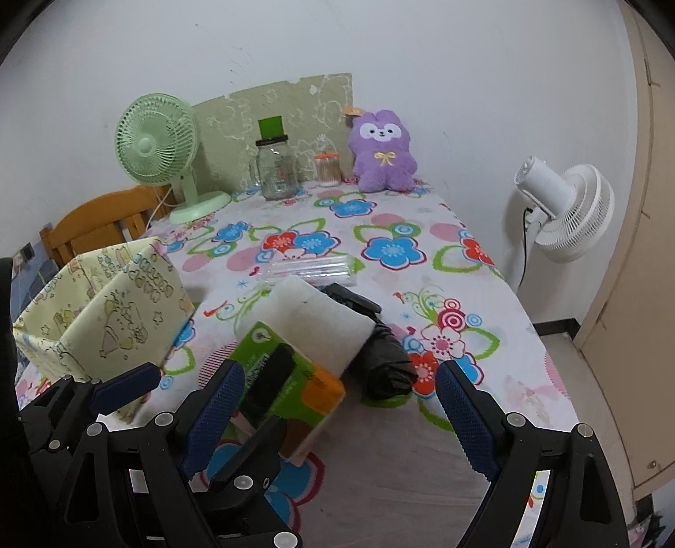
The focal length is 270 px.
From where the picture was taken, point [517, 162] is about 24.1 in away.
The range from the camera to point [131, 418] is 6.3 in.
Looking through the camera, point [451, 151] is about 24.6 in away.
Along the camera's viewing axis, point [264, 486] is 3.0 in out.
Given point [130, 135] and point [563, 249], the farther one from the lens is point [563, 249].
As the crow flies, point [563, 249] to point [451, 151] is 15.0 in.
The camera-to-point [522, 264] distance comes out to 25.8 in.
